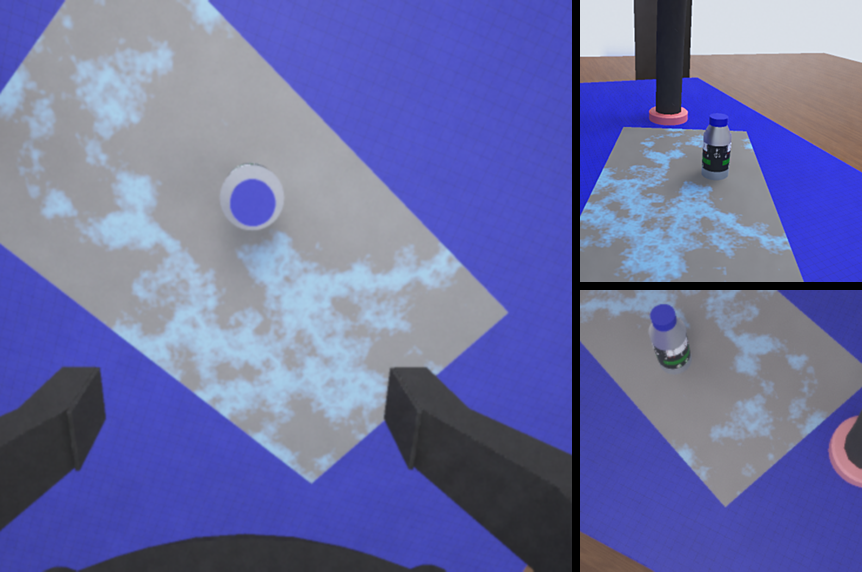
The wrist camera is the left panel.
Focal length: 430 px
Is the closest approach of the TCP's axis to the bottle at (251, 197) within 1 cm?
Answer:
No.
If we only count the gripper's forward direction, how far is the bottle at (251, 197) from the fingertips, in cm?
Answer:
About 19.5 cm.
